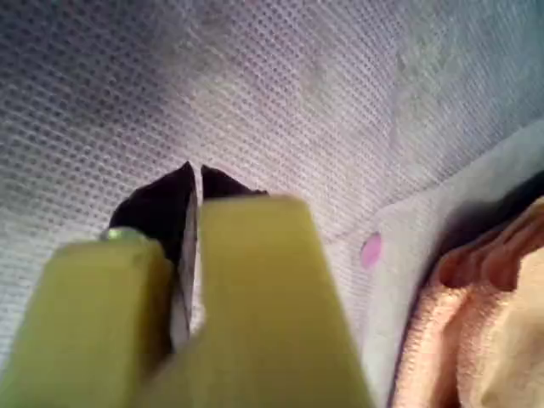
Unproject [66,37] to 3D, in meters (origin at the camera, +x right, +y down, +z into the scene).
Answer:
(-0.027, -0.025, 0.066)

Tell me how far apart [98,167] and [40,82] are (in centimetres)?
1.6

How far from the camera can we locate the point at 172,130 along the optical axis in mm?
81

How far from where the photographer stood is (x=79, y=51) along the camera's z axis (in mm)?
67

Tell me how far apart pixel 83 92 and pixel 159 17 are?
0.055ft

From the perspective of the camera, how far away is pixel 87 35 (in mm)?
67

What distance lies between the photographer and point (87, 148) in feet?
0.244

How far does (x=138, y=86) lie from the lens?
0.074 meters

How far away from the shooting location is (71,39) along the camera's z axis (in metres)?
0.066

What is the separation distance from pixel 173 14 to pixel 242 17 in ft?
0.042

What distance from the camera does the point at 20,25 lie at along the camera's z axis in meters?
0.062

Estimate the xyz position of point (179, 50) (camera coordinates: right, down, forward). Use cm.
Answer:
(-1.2, -2.7, 7.5)

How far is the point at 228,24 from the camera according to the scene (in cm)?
7.8

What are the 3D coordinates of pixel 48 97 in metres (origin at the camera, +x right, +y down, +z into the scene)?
(-0.031, -0.017, 0.068)

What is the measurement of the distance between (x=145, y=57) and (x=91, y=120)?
0.044 ft

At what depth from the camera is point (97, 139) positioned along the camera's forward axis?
0.074m

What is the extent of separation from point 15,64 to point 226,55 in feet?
0.112
